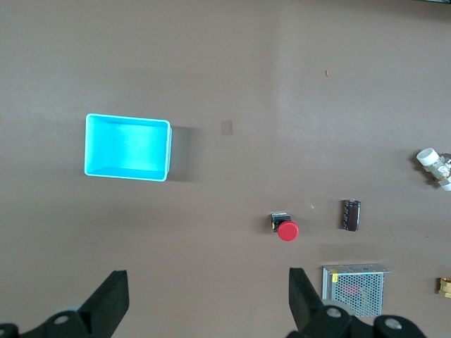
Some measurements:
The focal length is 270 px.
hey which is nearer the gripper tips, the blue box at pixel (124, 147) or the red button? The red button, it's closer.
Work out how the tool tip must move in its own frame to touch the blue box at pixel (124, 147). The gripper should go 198 mm left, 78 mm up and 391 mm forward.
